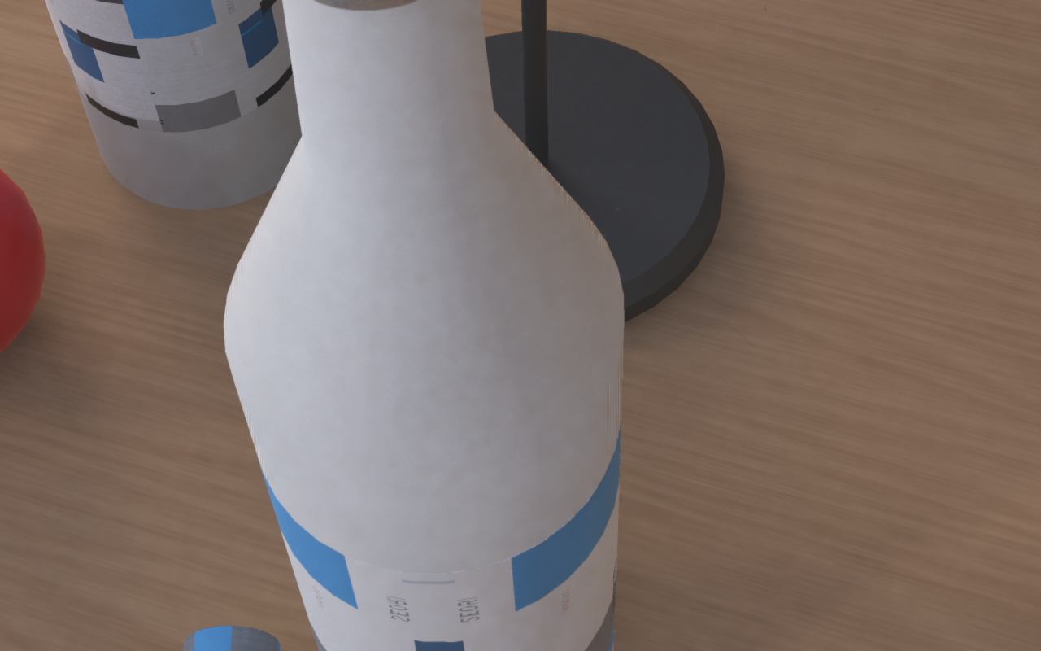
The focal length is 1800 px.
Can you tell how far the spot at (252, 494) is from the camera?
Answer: roughly 0.531 m
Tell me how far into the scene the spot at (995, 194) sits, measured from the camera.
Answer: roughly 0.582 m
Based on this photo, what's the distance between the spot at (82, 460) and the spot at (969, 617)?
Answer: roughly 0.262 m
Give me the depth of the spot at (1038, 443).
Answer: roughly 0.532 m
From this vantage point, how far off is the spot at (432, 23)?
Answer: roughly 0.258 m
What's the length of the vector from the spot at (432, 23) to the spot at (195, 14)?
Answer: roughly 0.273 m
